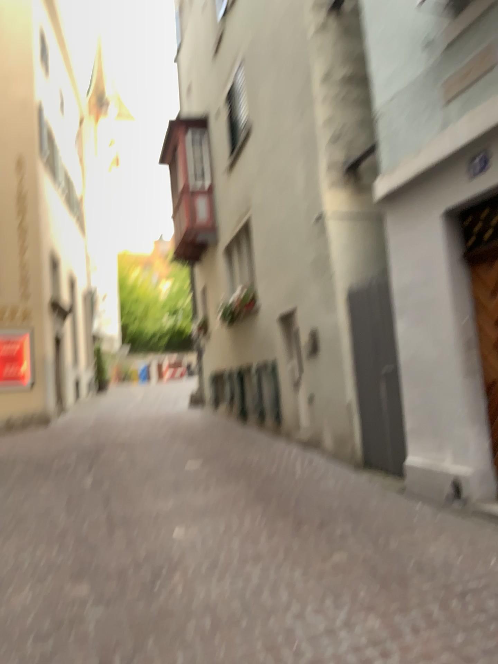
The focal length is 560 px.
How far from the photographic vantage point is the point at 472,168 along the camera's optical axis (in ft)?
14.0

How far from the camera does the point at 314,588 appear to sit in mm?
3250

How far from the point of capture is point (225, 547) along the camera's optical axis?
4.05m

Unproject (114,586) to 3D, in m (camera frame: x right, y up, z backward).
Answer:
(-0.86, -1.62, -3.54)

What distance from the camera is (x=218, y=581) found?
349 cm

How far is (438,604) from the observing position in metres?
2.94

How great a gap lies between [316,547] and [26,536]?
2345 millimetres

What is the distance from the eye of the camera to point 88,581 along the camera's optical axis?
3633 mm

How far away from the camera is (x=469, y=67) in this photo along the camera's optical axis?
166 inches

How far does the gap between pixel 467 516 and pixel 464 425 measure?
688 mm

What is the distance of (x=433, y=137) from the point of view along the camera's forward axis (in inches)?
179

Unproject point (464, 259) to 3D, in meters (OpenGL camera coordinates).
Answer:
(1.74, 0.58, -4.55)

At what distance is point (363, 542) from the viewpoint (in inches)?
154

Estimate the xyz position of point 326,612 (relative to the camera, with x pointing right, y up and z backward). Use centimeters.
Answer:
(41, -149, -296)
